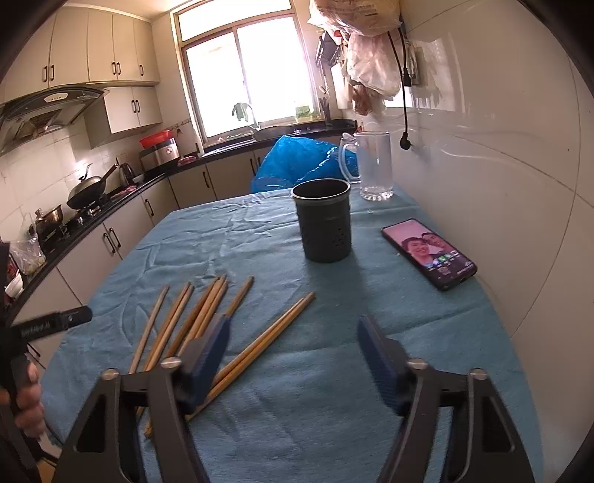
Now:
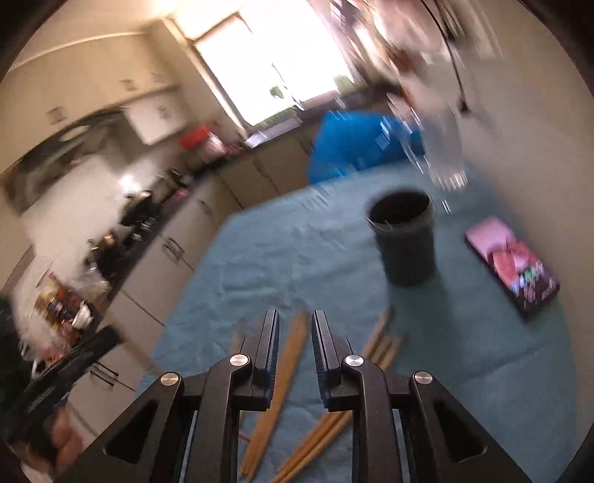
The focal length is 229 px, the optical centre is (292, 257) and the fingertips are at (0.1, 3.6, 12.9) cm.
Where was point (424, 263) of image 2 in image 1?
[341, 243]
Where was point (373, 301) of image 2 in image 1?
[291, 273]
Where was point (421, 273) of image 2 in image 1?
[338, 253]
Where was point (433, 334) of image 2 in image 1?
[345, 297]
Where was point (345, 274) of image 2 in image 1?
[269, 254]
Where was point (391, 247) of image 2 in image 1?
[309, 217]
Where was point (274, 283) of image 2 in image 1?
[202, 259]
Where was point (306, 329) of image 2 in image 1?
[222, 292]
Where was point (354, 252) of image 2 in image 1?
[279, 239]
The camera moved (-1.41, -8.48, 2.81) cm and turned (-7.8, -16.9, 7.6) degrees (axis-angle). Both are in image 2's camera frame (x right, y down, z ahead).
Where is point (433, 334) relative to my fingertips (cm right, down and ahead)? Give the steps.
In image 1: (345, 297)
Lens distortion: too large to triangulate
Depth ≈ 20.8 cm
Right of the camera ≈ 15.6 cm
Down from the camera ≈ 8.6 cm
From the fingertips = (right, down, depth) - fingertips = (15.6, 8.6, 20.8) - (0.1, 3.6, 12.9) = (15.5, 5.0, 7.9) cm
Between the fingers? no
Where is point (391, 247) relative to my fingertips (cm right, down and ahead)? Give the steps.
In image 1: (309, 217)
Lens distortion: small
Corrected for the turn = (309, 217) rotated by (7.8, 16.9, -7.6) degrees = (374, 173)
Shift in y = 173 - 247 = -74 px
Pixels from centre = 173 - 257 = -84 px
Depth = (focal length * move down - pixels from centre * move ahead) / shift = (229 * (-8.48) - (-84) * 2.81) / (-74) = (-1941.92 - (-236.04)) / (-74) = -1705.88 / (-74) = 23.1 cm
Right of the camera ≈ 10.6 cm
Down from the camera ≈ -1.1 cm
From the fingertips = (right, down, depth) - fingertips = (10.6, -1.1, 23.1) - (0.1, 3.6, 12.9) = (10.5, -4.7, 10.2) cm
Between the fingers? no
